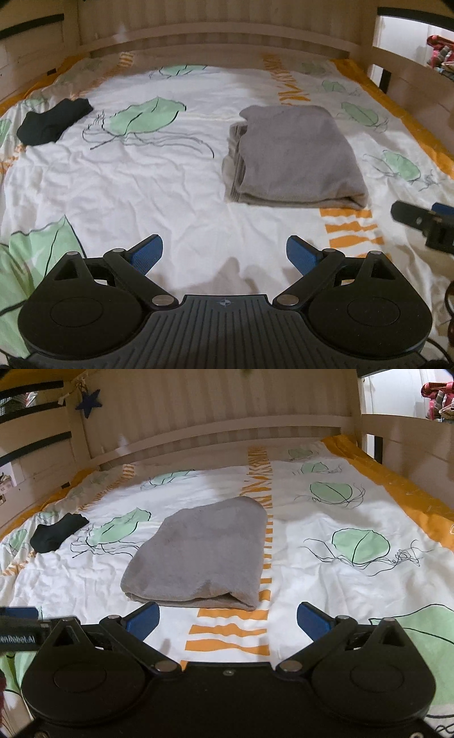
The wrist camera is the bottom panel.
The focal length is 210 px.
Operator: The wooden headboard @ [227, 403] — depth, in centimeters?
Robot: 98 cm
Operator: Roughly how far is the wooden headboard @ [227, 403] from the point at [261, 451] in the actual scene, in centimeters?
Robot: 38 cm
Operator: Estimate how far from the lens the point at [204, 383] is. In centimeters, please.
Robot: 91 cm
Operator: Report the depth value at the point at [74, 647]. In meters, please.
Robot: 0.05 m
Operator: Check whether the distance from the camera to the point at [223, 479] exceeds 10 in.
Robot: yes
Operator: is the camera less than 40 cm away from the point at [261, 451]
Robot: no
